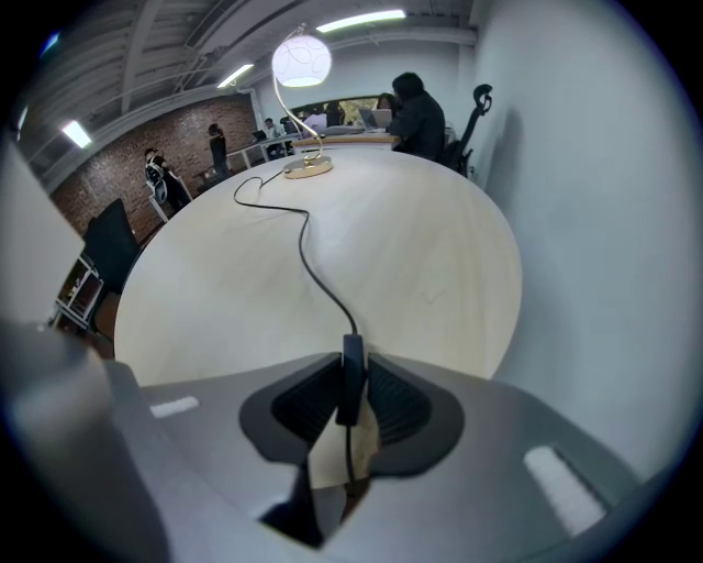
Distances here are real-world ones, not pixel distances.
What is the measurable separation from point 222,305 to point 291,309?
0.302 ft

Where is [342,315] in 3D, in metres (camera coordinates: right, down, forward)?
(-0.010, 0.036, 0.148)

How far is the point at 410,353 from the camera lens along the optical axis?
12.1 cm

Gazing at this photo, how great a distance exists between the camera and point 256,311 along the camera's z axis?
15.5 centimetres

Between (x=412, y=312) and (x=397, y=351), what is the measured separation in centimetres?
3.8

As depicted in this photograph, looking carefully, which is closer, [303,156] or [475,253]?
[475,253]

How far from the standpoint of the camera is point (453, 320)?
134 mm

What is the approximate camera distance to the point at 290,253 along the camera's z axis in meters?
0.208

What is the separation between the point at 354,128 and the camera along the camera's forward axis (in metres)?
1.078

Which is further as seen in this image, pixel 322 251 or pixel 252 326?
pixel 322 251

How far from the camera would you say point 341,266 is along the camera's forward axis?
0.186m

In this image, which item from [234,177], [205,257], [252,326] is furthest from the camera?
[234,177]

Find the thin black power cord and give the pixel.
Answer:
(327, 290)

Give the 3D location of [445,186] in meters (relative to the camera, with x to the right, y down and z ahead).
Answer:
(0.212, -0.202, 0.324)

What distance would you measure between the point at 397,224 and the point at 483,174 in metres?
1.599

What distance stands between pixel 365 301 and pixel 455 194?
31.7cm

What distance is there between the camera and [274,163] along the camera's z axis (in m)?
0.613

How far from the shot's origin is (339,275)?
17.8 centimetres
